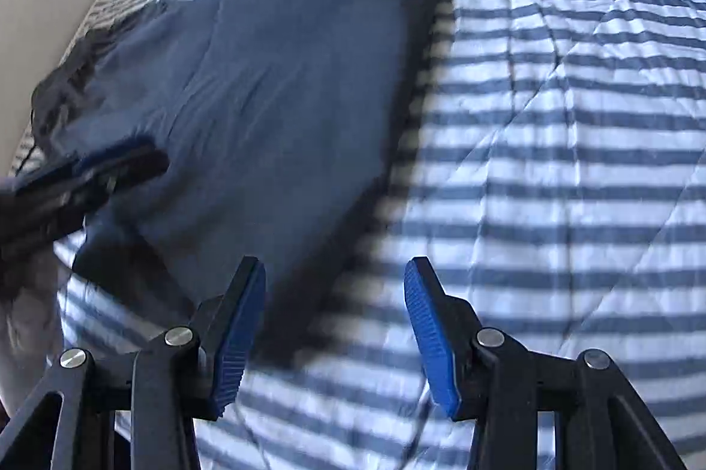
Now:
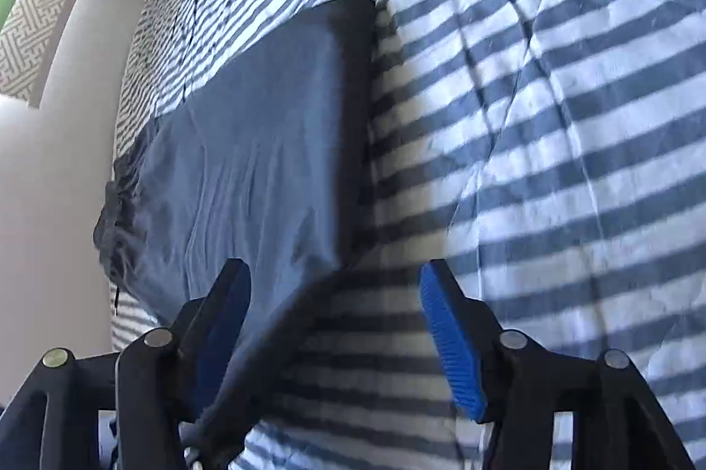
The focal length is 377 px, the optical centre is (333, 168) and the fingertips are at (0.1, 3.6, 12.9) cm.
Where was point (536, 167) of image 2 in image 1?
[540, 142]
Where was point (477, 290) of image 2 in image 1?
[479, 212]
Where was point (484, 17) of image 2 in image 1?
[529, 39]
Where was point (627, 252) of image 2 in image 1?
[596, 215]
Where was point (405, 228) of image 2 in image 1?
[419, 155]
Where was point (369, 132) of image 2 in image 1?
[415, 80]
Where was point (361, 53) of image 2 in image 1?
[419, 22]
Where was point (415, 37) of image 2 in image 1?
[469, 29]
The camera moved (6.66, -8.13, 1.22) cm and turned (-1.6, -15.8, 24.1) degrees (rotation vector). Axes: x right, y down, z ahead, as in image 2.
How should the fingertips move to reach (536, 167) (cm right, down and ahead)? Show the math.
Same point in image 1: (540, 142)
Lens distortion: too large to triangulate
Depth by eye: about 15.0 cm
Right of the camera: about 9.0 cm
Down from the camera: about -0.1 cm
From the fingertips = (right, down, depth) - fingertips = (9.0, -0.1, 15.0) - (0.1, 3.6, 12.9) = (8.9, -3.7, 2.1) cm
Between the fingers? no
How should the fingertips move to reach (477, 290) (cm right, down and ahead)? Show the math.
Same point in image 1: (479, 212)
Lens distortion: large, but it has little effect on this depth
Corrected for the turn = (479, 212) rotated by (1.6, 15.8, -24.1) degrees = (618, 110)
Disparity in y = 110 - 290 = -180 px
Pixels from centre = 110 - 168 = -58 px
Depth = (focal length * move down - pixels from centre * move ahead) / disparity = (377 * (-8.13) - (-58) * 1.22) / (-180) = (-3065.01 - (-70.76)) / (-180) = -2994.25 / (-180) = 16.6 cm
Right of the camera: about 7.0 cm
Down from the camera: about 5.9 cm
From the fingertips = (right, down, depth) - fingertips = (7.0, 5.9, 16.6) - (0.1, 3.6, 12.9) = (6.9, 2.3, 3.7) cm
Between the fingers? no
